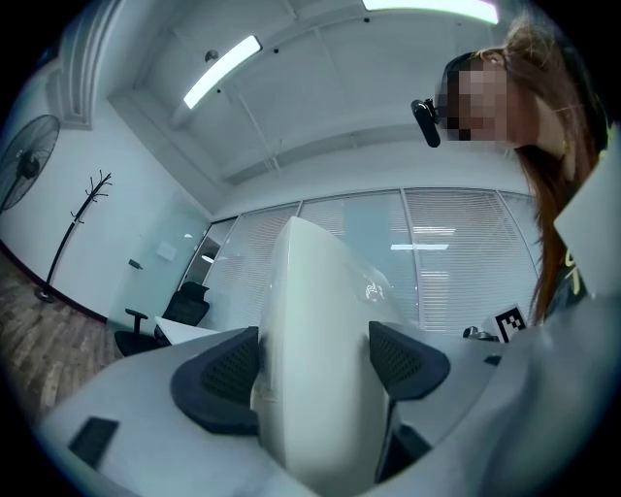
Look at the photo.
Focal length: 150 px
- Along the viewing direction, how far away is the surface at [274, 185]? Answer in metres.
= 2.08
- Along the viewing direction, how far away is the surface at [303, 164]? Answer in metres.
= 2.13
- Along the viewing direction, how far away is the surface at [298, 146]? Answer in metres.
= 1.90
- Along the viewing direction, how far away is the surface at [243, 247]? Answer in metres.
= 1.60
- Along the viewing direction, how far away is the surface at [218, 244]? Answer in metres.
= 1.96
